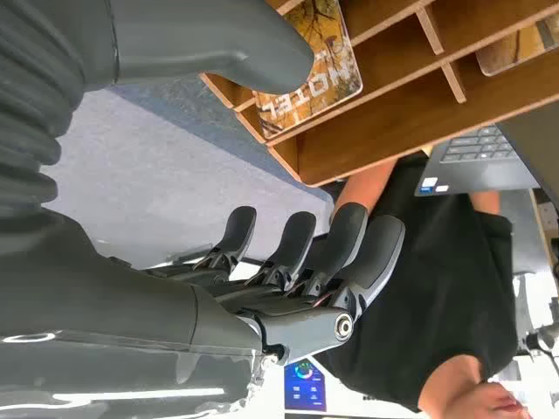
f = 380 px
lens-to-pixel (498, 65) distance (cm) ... 15
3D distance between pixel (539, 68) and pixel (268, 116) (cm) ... 11
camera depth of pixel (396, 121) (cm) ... 18
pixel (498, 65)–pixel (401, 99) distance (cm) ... 5
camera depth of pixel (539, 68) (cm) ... 14
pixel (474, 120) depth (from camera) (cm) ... 15
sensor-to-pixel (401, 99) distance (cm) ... 18
